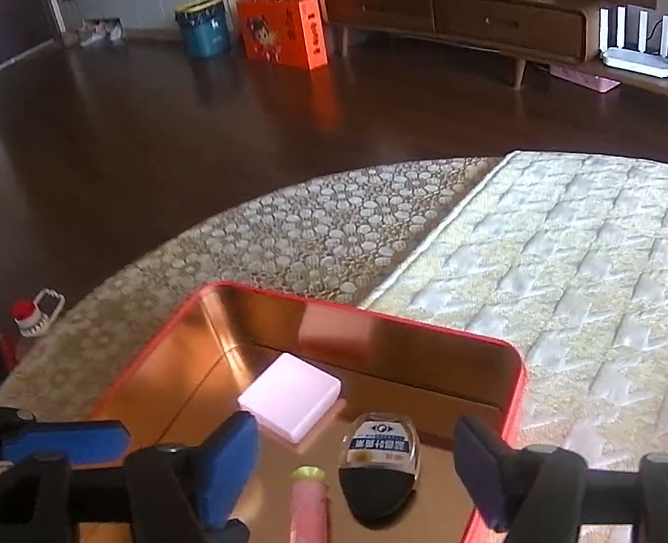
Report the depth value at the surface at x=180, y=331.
30.0 centimetres
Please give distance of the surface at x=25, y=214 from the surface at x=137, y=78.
129.4 centimetres
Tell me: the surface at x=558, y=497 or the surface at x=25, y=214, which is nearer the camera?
The surface at x=558, y=497
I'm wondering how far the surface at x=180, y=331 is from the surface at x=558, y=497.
25.6 centimetres
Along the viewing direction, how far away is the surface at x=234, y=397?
32.4 centimetres
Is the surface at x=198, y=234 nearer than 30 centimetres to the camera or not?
No
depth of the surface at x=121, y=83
277.2 centimetres
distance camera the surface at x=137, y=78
277.1 centimetres
